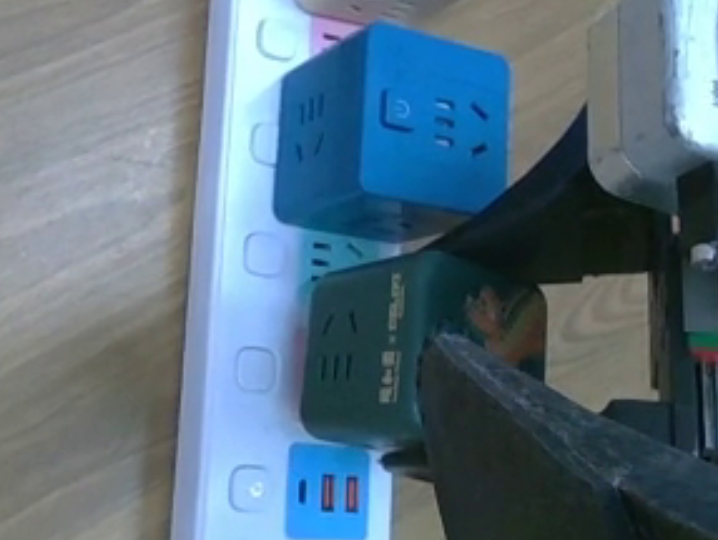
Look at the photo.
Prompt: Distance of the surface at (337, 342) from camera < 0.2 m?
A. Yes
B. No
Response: B

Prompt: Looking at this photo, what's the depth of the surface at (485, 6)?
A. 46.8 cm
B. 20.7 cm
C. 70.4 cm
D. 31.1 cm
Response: A

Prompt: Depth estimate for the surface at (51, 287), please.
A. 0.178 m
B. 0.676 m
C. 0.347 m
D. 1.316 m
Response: C

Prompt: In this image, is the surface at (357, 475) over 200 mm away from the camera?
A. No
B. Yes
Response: B

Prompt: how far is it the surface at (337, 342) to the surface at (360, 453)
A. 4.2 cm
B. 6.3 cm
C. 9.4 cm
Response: B

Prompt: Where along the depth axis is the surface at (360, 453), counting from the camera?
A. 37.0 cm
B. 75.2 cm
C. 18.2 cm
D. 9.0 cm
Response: A

